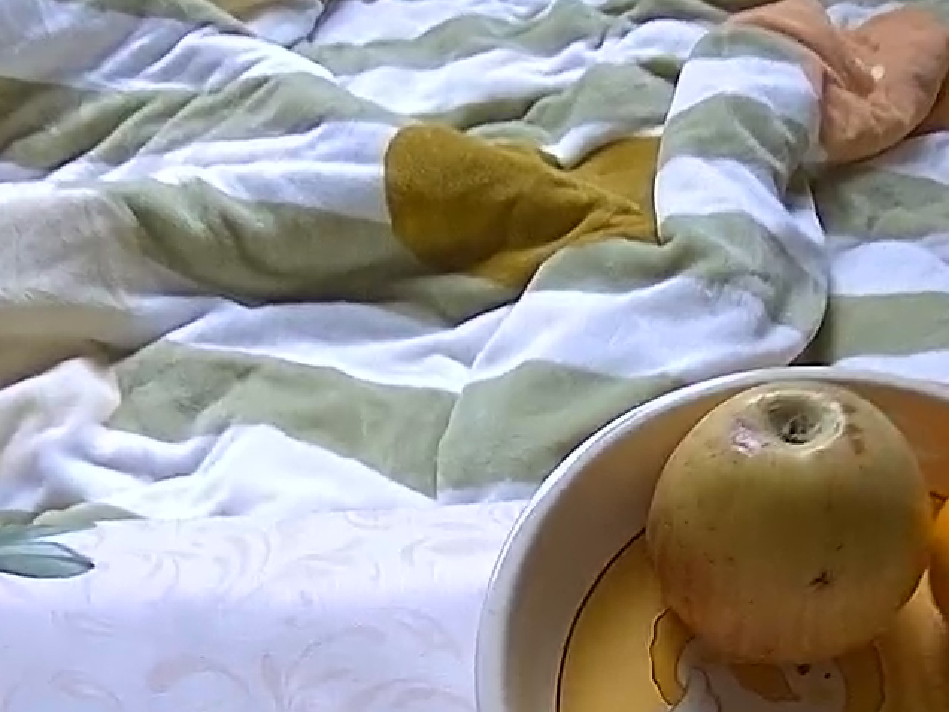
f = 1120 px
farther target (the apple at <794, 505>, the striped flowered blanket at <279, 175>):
the striped flowered blanket
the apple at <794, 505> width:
7.0 centimetres
